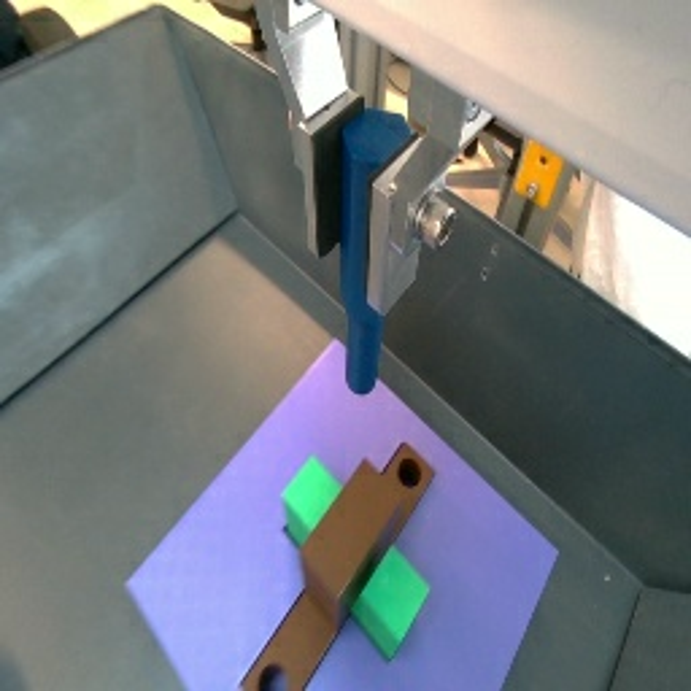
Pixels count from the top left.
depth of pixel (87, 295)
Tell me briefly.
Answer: Seen from the camera, pixel (87, 295) lies at a depth of 46.8 cm.
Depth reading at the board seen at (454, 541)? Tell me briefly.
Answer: Measured from the camera, the board seen at (454, 541) is 32.1 cm away.
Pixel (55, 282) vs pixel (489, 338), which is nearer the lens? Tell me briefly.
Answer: Of pixel (55, 282) and pixel (489, 338), the shallower in depth is pixel (489, 338).
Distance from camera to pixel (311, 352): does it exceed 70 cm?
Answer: no
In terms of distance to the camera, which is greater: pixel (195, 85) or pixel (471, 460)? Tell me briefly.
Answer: Of pixel (195, 85) and pixel (471, 460), the more remote from the camera is pixel (195, 85).
